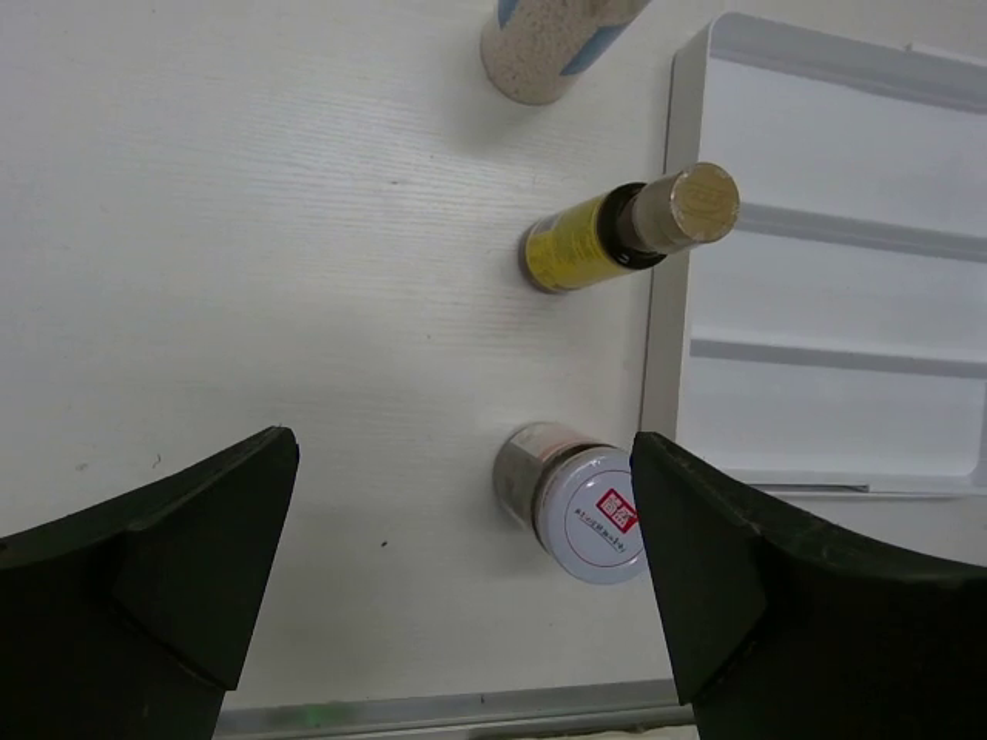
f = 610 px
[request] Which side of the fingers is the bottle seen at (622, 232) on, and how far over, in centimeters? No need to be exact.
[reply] 6 centimeters to the right
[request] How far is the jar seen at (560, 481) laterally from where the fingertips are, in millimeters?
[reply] 39 millimeters to the right
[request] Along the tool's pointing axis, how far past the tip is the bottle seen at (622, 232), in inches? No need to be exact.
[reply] ~5 inches
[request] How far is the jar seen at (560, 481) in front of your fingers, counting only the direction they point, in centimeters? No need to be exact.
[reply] ~5 centimeters
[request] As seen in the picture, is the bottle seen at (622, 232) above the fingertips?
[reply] yes
